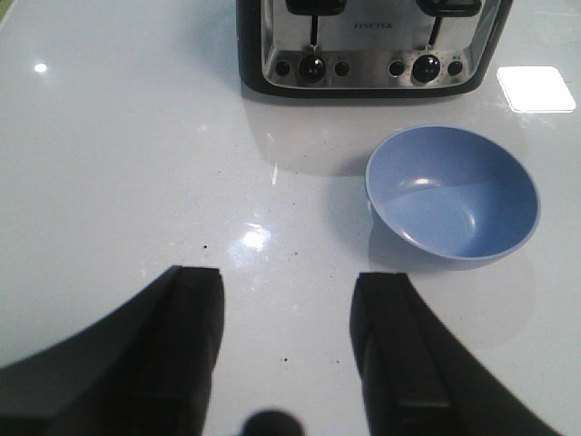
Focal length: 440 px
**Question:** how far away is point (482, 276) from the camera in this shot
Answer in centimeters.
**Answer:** 37.1cm

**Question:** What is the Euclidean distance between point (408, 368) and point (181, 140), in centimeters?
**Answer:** 40.8cm

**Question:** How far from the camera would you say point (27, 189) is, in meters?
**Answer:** 0.416m

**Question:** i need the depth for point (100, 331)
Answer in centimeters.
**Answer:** 8.2cm

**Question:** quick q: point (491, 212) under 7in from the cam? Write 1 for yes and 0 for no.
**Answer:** 0

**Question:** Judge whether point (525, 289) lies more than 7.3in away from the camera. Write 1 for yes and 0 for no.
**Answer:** 1

